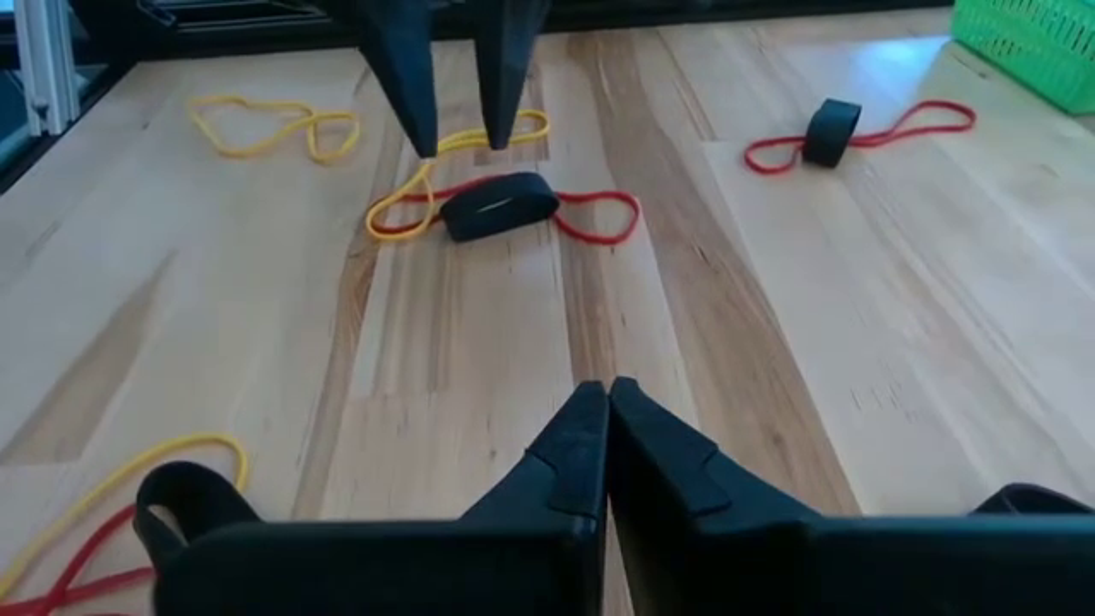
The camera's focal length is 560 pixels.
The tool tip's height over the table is eight centimetres.
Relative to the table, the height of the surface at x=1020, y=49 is two centimetres.
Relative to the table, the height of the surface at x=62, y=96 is two centimetres.
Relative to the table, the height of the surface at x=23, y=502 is zero centimetres.
